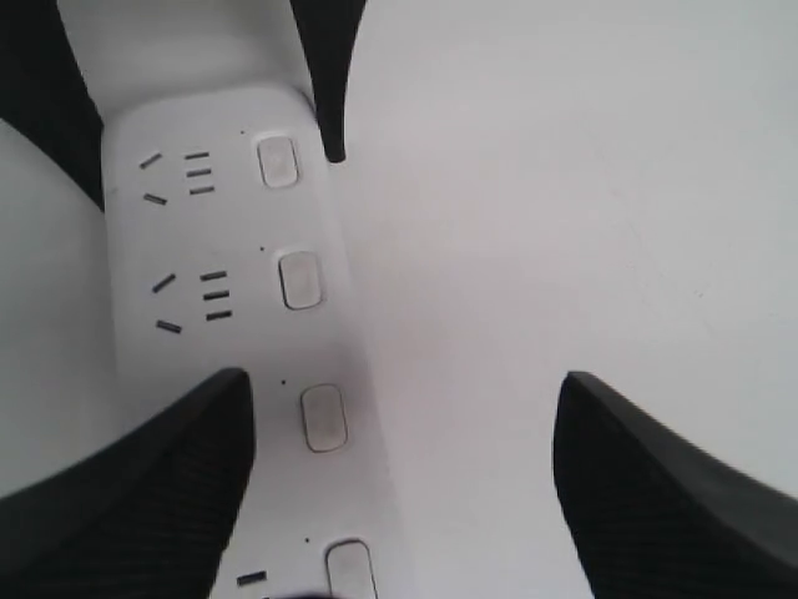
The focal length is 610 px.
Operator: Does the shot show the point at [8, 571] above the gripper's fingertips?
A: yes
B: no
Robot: B: no
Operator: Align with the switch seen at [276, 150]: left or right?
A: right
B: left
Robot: B: left
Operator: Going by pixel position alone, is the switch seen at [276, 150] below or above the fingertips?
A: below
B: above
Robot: B: above
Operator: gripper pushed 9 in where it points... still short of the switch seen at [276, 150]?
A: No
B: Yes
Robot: A: No
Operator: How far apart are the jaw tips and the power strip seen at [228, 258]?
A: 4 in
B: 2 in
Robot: A: 4 in
